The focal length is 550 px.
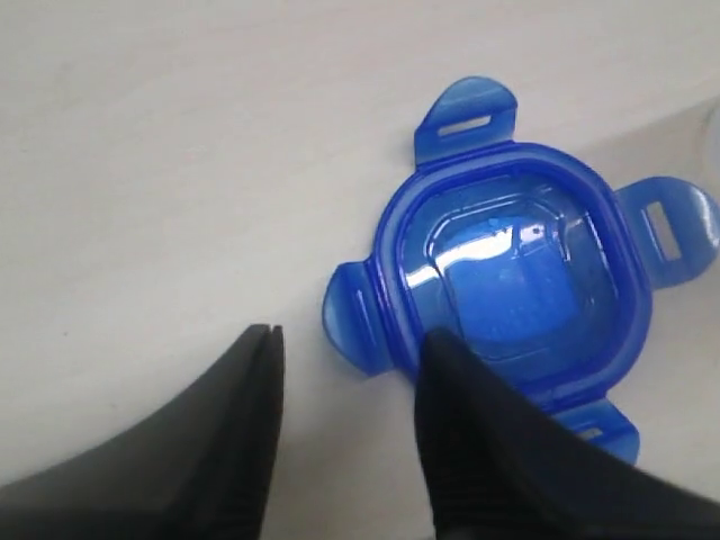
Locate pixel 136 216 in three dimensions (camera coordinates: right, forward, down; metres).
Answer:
(-0.072, 0.182, -0.009)

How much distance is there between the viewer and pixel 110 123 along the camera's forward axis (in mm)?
188

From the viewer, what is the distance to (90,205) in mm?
182

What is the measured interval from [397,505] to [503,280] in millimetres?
76

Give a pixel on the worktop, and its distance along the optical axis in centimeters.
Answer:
[170, 134], 18.8 centimeters

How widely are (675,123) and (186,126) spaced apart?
0.171 m

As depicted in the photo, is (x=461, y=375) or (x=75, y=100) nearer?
(x=461, y=375)

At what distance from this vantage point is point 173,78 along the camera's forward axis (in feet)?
0.634

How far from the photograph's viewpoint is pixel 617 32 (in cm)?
20.5

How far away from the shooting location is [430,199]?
0.589ft

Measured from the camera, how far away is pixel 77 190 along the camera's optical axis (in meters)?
0.183

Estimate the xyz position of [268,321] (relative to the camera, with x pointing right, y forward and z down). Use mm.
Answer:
(-29, 177, 25)

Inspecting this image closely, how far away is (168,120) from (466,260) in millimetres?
111

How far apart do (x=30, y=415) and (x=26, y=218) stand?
0.202 ft

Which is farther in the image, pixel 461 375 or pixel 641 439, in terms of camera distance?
pixel 641 439

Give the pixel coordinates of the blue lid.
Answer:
(512, 270)

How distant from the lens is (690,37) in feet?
0.676

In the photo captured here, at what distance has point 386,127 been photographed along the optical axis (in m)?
0.193

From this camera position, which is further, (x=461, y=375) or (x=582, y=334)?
(x=582, y=334)
